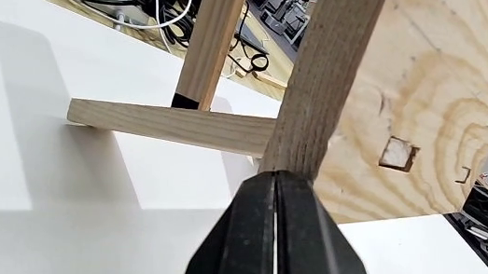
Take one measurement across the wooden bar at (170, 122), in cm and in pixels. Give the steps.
Physical size ≈ 1.7 cm
Edge pixels: (169, 140), (172, 108)
Apparent size = √((172 - 169)² + (140 - 108)²) = 32 px
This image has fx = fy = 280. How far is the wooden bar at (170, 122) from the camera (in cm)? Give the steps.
Distance from the camera = focal length · physical size / apparent size = 280 · 1.7 / 32 = 14.9 cm
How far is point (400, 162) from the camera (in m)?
0.12
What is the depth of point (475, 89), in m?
0.14
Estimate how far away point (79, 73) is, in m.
0.27
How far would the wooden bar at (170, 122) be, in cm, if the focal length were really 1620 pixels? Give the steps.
Distance from the camera = focal length · physical size / apparent size = 1620 · 1.7 / 32 = 86.1 cm
